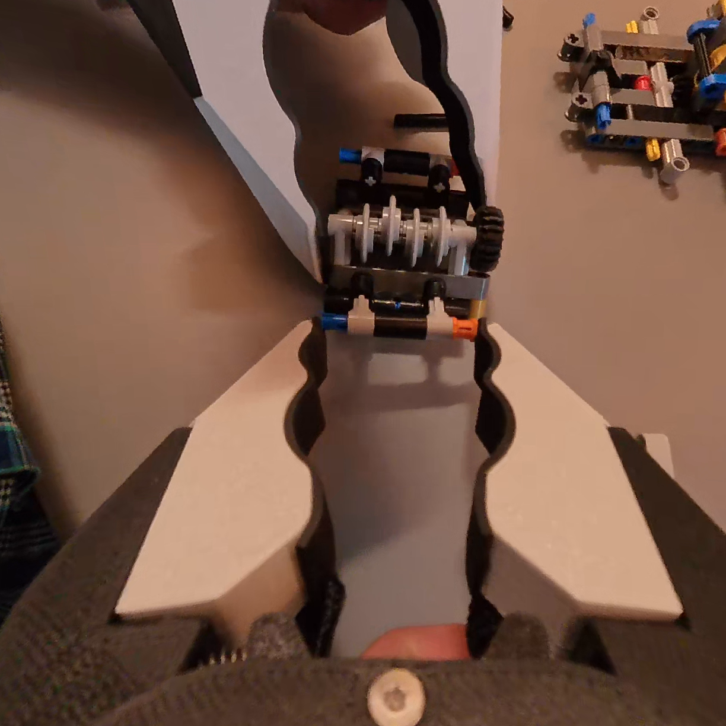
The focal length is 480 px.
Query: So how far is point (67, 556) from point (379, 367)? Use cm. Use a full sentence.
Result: The distance separating point (67, 556) and point (379, 367) is roughly 11.1 centimeters.
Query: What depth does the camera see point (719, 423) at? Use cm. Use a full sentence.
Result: Point (719, 423) is at a depth of 15.9 centimeters.
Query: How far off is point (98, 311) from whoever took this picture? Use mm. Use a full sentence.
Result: Point (98, 311) has a depth from the camera of 175 millimeters.
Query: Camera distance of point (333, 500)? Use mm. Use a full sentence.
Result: Point (333, 500) is at a depth of 154 millimeters.
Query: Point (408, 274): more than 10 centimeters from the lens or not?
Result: Yes
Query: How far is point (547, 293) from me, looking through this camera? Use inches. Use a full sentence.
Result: Seen from the camera, point (547, 293) lies at a depth of 6.9 inches.
